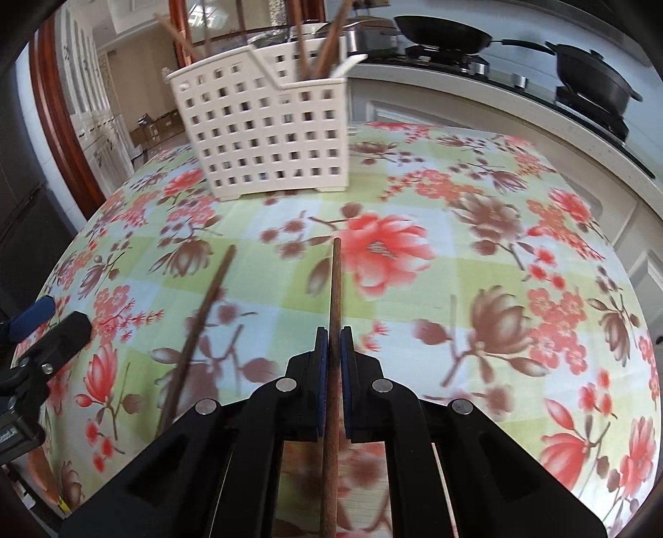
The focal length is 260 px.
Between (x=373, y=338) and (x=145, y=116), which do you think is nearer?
(x=373, y=338)

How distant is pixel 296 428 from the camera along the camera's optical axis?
0.212 feet

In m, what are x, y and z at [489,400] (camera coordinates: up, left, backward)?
(-0.069, -0.085, -0.107)

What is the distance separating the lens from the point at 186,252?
0.664 feet

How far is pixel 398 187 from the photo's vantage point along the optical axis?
0.779 feet

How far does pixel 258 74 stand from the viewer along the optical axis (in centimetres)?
14.6

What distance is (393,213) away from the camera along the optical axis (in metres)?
0.210

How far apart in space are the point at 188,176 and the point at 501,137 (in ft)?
1.705

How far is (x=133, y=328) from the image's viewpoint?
0.154 metres

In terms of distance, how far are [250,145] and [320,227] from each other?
0.099m

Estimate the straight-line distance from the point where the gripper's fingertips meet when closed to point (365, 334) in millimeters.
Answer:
22

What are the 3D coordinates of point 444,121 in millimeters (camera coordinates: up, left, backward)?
(332, -243, -451)

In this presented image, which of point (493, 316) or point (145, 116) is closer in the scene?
point (493, 316)

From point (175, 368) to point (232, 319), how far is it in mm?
53

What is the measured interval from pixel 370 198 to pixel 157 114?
6067 mm

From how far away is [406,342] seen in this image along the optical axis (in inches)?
5.40

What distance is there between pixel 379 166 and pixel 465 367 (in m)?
0.226

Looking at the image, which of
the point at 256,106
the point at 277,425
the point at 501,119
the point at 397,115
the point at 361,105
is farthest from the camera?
the point at 361,105

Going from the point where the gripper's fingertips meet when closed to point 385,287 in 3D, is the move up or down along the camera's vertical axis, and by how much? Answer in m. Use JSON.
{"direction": "up", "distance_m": 0.027}

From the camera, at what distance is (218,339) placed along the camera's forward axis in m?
0.146

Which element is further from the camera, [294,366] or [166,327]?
[166,327]

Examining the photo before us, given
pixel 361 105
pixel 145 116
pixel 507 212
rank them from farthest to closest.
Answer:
pixel 145 116, pixel 361 105, pixel 507 212

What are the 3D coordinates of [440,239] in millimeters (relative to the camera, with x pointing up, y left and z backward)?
(27, -84, -187)

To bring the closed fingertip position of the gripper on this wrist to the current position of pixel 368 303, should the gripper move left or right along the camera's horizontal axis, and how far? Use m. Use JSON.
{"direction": "right", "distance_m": 0.020}

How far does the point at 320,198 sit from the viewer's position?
232mm

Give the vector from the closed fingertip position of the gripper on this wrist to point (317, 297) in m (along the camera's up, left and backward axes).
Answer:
(0.021, 0.011, -0.032)

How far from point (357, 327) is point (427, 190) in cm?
16.1
